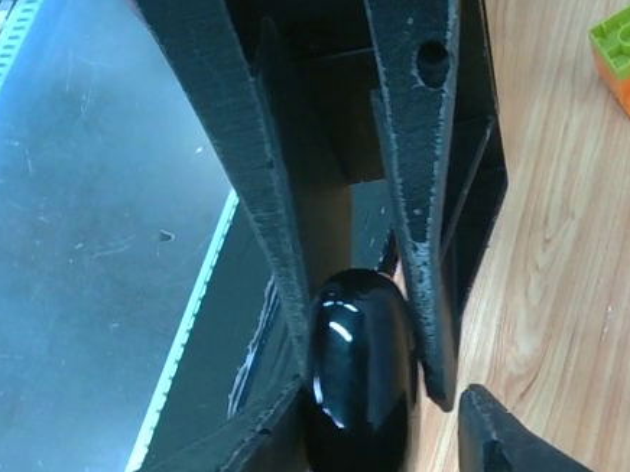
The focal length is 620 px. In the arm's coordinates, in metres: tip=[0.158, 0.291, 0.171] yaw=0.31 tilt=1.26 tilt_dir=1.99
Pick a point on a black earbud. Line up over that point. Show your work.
Black earbud: pixel (360, 390)
Where the gripper would land: (382, 393)
Gap right in the picture ~ 0.006 m (as if seen from straight overhead; perspective puts the point's pixel left of the landing spot)
Gap up in the picture ~ -0.005 m
Picture right, in the arm's axes = (cos(yaw), sin(yaw)) = (cos(0.31), sin(0.31)) = (0.952, 0.305)
Picture up, in the arm's axes = (-sin(yaw), cos(yaw)) = (-0.305, 0.952)
Move = gap right * picture right + gap up * picture up = 0.006 * (0.952, 0.305) + (-0.005) * (-0.305, 0.952) = (0.007, -0.003) m
Goal = tip + move = (0.158, 0.291) + (0.007, -0.003) = (0.165, 0.288) m
Distance to move = sqrt(0.007**2 + (-0.003)**2) = 0.008 m
Lined up to begin with (within 0.02 m)? 0.008 < 0.02, so yes
